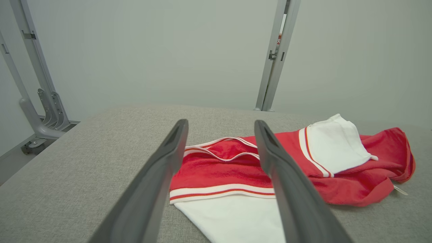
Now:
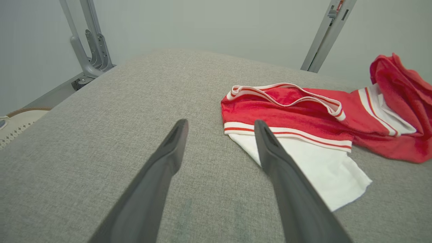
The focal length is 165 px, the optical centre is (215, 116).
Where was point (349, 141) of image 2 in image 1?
hidden
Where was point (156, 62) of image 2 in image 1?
[106, 126]
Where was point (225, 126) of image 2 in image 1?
[170, 195]
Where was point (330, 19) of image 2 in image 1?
[272, 61]
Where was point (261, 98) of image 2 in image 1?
[206, 154]
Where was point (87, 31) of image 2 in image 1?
[39, 90]
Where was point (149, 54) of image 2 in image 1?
[99, 117]
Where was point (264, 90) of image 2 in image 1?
[208, 146]
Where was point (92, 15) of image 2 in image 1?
[45, 75]
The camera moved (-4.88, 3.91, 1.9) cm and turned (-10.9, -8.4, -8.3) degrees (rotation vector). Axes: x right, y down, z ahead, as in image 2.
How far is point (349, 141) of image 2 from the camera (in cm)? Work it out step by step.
Same point in image 1: hidden, so can't triangulate
Estimated depth ≈ 20.5 cm
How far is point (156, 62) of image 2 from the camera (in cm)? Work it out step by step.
Same point in image 1: (106, 126)
Lens distortion: small
With the camera's turn undone = (106, 126) rotated by (10.9, 8.4, 8.3) degrees = (138, 82)
Shift in y = 82 − 62 = 20 px
Pixels from centre = 82 − 116 = -34 px
Depth = (focal length × move down − pixels from centre × move ahead) / shift = (165 × 3.91 − (-34) × 1.9) / 20 = (645.15 − (-64.6)) / 20 = 709.75 / 20 = 35.5 cm
